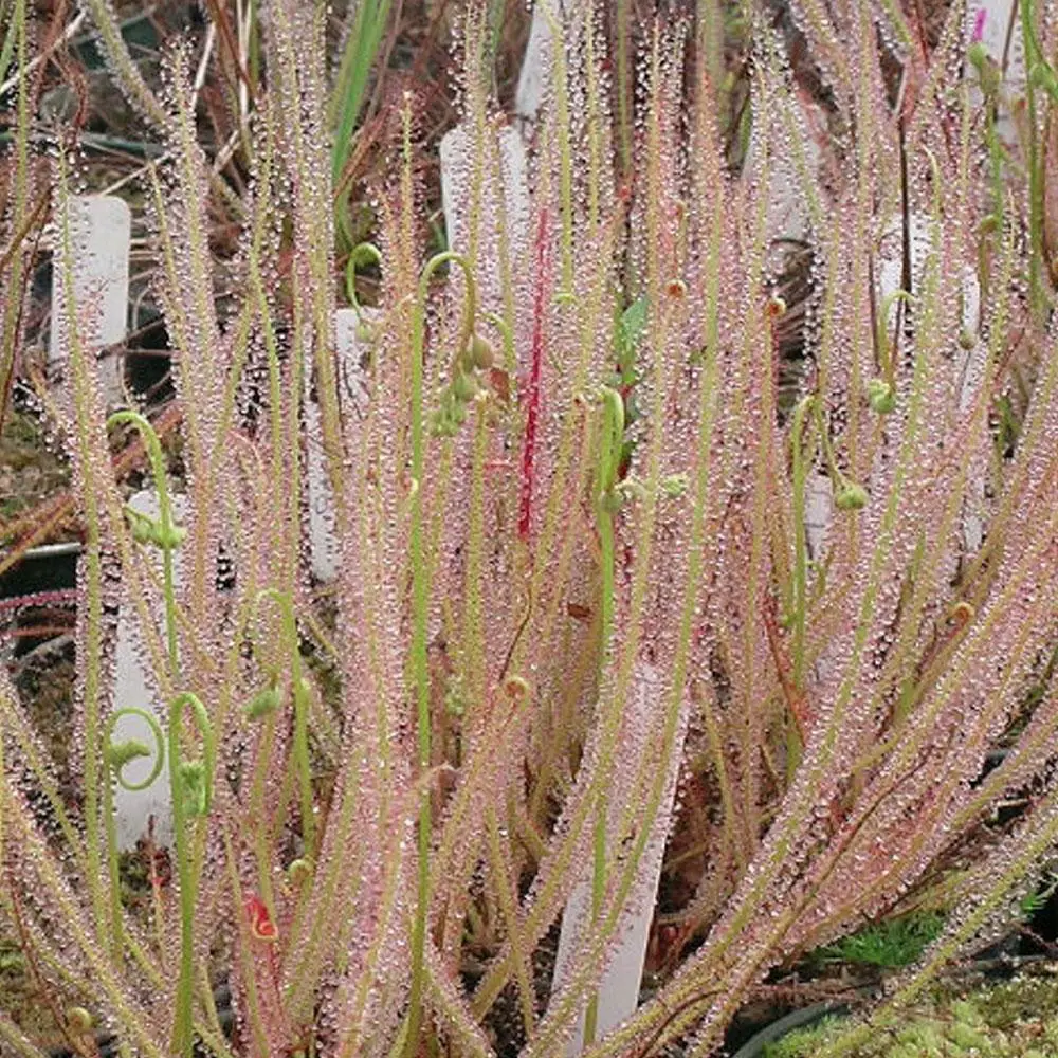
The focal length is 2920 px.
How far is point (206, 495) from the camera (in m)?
0.622
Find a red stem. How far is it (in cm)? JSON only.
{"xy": [534, 380], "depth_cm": 66.4}
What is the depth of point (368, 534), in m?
0.562
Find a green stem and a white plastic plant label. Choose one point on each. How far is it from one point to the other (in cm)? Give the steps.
Green stem: pixel (605, 635), depth ≈ 60.3 cm
White plastic plant label: pixel (145, 698), depth ≈ 68.9 cm
Gap across the image ≈ 10.8 cm
Depth gap = 68.9 - 60.3 = 8.6 cm
Straight-line distance = √(gap across the image² + depth gap²) = √(10.8² + 8.6²) = 13.8 cm
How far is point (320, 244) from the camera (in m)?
0.668
